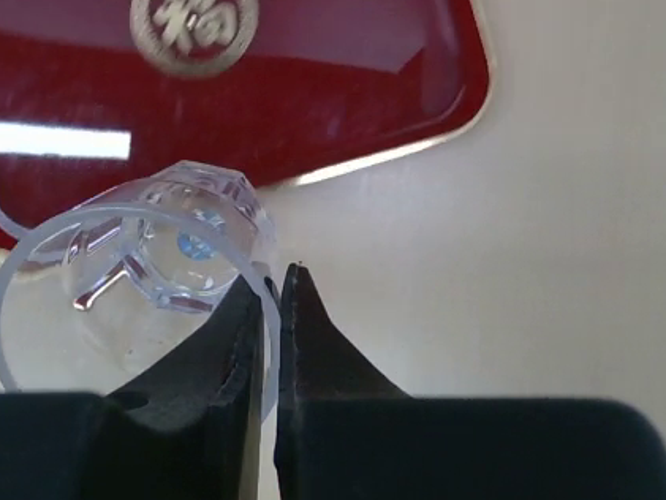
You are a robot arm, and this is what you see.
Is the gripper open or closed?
The gripper is closed, with its jaws nearly touching around a thin edge.

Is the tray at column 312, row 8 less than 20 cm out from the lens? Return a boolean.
false

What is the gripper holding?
It is holding a clear plastic cup by its rim.

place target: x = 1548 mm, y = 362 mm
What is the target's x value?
The target's x value is 1548 mm.

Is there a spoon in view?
No, there isn't.

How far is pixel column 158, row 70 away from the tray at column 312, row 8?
7.3 cm

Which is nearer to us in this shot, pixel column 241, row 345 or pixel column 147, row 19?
pixel column 241, row 345

